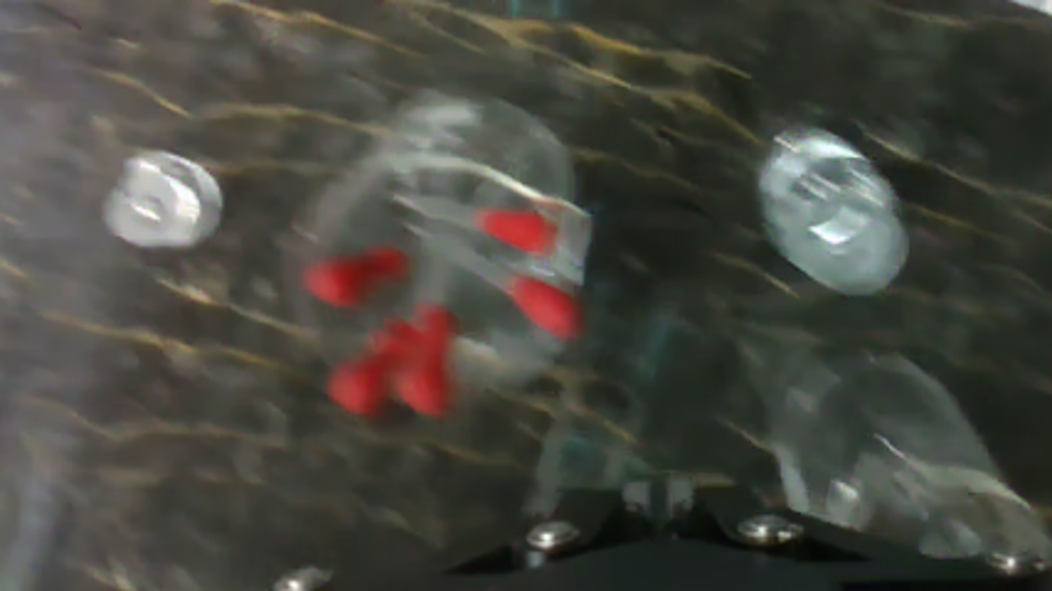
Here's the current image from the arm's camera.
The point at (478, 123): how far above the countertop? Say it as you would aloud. Zero centimetres.
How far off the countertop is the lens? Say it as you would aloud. Forty-five centimetres.
